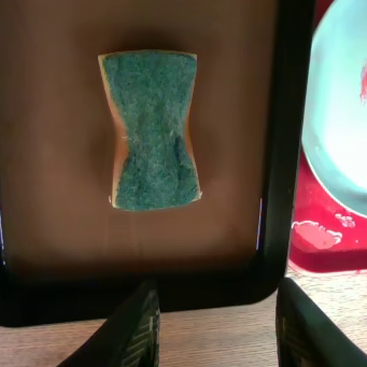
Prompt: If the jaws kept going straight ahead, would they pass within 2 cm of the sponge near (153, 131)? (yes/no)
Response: No.

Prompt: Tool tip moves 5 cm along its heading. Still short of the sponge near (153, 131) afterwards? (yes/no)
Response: Yes.

